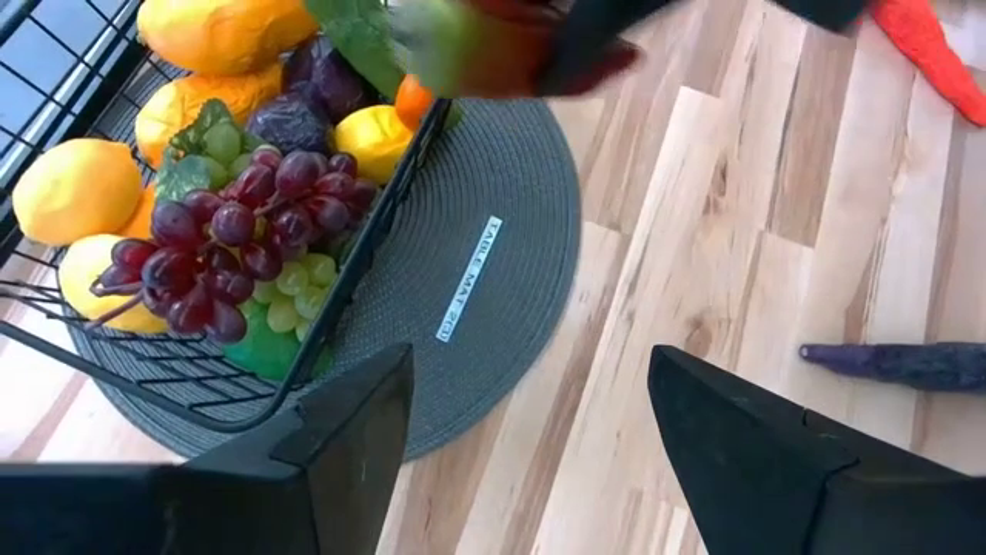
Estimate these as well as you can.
Picture this frame reflected across its horizontal center line. On which side of the aubergine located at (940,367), right or left, does the yellow lemon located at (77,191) land? Return JSON.
=> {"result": "left"}
If your eyes travel up the frame, which of the aubergine or the yellow lemon is the final one they meet? Return JSON.
=> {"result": "the yellow lemon"}
If you covered the left half of this photo with your hand, would most of the aubergine still be visible? Return JSON.
=> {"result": "yes"}
If this photo were mirrored horizontally, on which side of the yellow lemon would the gripper appear, left or right? Return JSON.
=> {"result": "left"}
